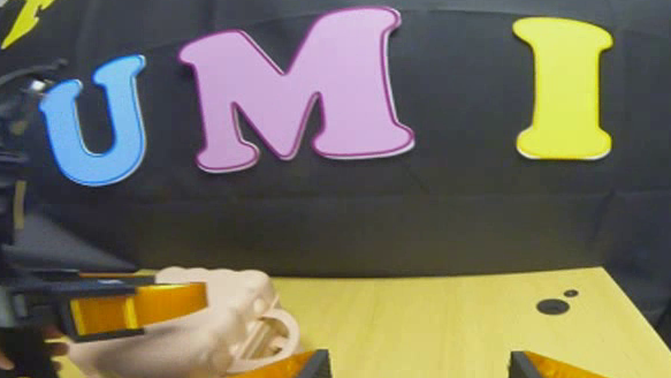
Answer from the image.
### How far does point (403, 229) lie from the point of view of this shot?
Around 62.8 cm.

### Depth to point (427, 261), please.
Around 65.2 cm.

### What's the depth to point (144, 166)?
Around 64.8 cm.

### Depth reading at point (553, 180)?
Around 54.2 cm.

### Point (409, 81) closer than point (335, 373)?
No.

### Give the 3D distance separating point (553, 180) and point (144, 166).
Around 75.3 cm.

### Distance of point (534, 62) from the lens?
Around 48.3 cm.

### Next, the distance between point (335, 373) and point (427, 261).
Around 30.2 cm.

